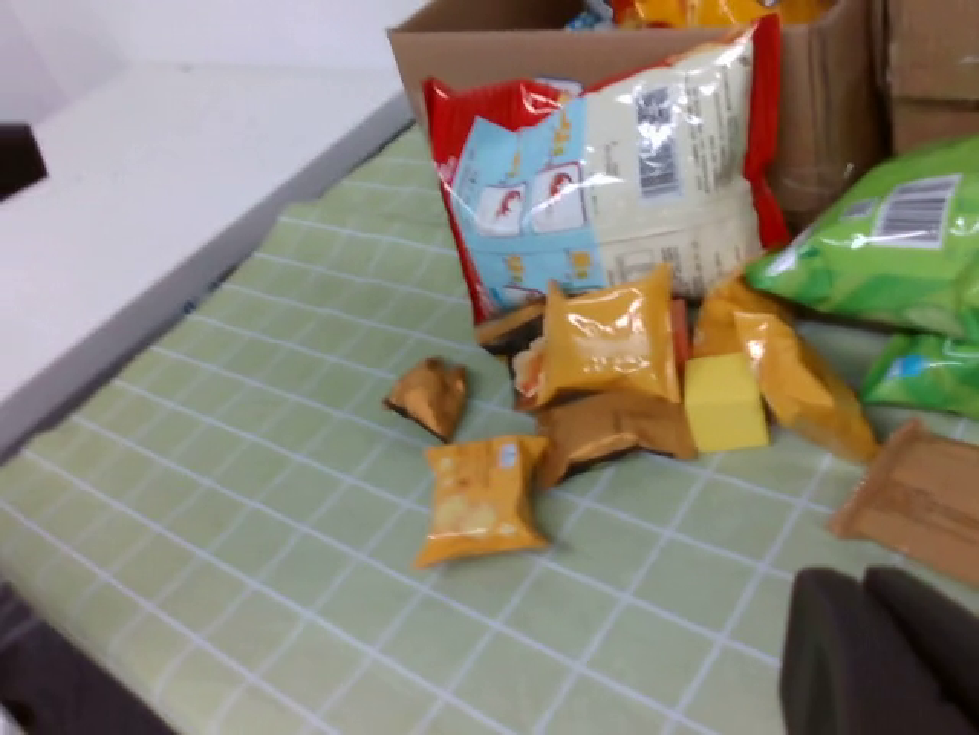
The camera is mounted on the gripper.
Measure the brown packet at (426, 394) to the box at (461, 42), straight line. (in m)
0.216
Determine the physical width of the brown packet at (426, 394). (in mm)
39
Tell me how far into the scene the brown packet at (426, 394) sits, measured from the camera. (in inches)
20.6
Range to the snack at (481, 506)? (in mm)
451
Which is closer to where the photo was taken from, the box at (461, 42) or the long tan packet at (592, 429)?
long tan packet
